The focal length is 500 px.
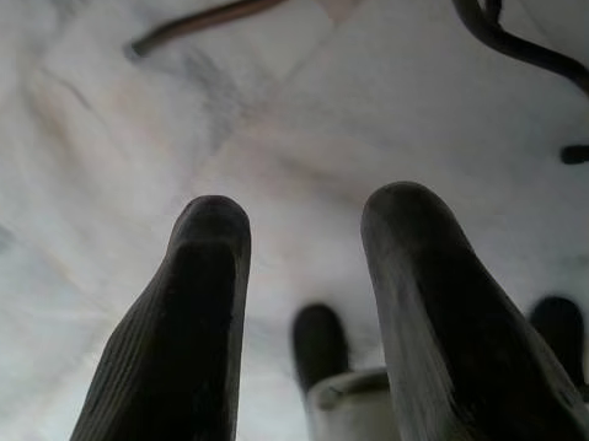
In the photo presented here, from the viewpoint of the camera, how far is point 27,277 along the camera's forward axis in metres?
0.66

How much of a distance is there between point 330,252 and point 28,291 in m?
0.40

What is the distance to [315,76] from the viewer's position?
667 mm

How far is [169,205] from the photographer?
0.66 m

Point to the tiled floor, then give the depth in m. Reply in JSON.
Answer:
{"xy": [22, 148], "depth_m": 0.670}

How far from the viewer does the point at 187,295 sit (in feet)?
0.22

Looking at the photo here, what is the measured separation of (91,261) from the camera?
2.164 ft

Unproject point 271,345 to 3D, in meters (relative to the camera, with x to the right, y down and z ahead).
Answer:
(-0.031, 0.162, 0.655)

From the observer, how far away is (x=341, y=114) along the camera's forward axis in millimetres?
665

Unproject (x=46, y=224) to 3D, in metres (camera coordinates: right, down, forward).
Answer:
(-0.336, 0.005, 0.663)

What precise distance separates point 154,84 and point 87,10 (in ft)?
0.49

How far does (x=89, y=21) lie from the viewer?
0.68 m

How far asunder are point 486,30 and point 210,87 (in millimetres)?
350

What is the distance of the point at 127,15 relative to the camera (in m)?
0.68

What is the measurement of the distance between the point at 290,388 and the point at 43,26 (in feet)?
1.98
